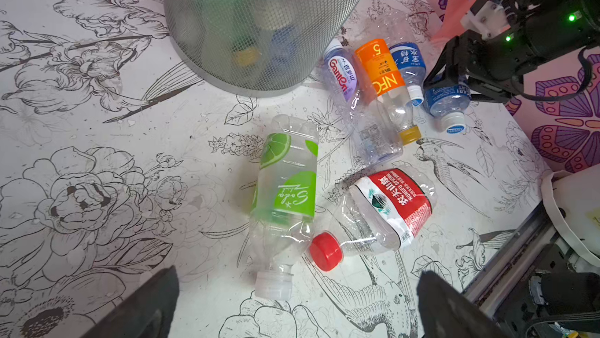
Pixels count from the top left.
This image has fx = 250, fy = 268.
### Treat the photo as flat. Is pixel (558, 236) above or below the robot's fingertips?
above

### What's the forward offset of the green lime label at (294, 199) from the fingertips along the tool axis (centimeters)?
11.9 cm

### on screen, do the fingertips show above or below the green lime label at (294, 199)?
below

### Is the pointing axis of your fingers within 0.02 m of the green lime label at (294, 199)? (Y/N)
N

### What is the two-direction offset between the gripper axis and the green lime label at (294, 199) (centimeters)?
left 0.4 cm and down 5.7 cm

